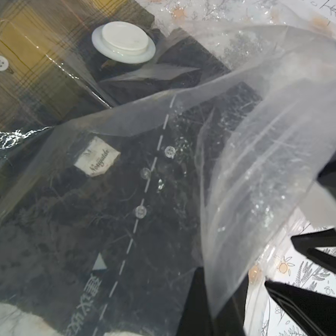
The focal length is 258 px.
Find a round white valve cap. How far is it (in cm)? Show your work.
Pixel: (124, 41)
Edges: (120, 62), (127, 22)
Span in the image = √((127 - 120)² + (62 - 22)²) = 41 px
Physical span ≈ 4.0 cm
Distance = focal length · physical span / span in the image = 258 · 4.0 / 41 = 25.2 cm
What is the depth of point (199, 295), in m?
0.078
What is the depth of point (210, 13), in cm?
33.5
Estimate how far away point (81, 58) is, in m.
0.253
